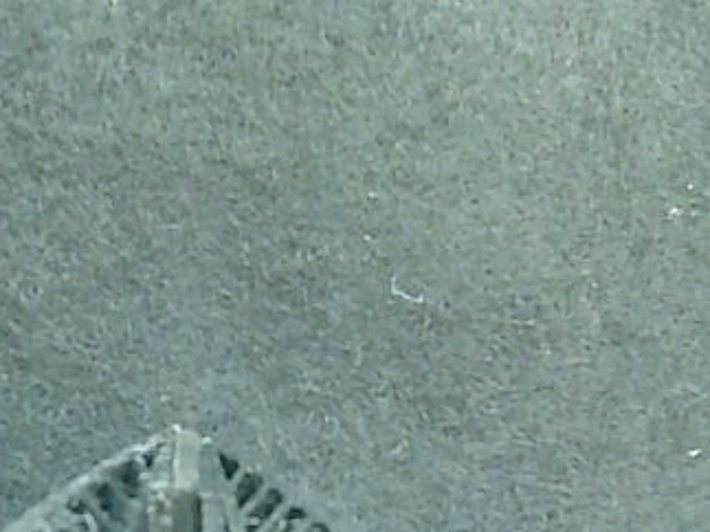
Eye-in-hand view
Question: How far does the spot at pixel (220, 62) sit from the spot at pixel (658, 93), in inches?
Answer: 2.5

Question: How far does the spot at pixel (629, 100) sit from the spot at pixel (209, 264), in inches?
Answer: 2.5

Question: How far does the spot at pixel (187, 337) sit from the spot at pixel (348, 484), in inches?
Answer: 1.2

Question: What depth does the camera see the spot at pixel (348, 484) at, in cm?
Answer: 13.5

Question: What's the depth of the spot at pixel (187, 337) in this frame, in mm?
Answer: 136

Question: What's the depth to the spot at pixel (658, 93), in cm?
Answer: 14.8

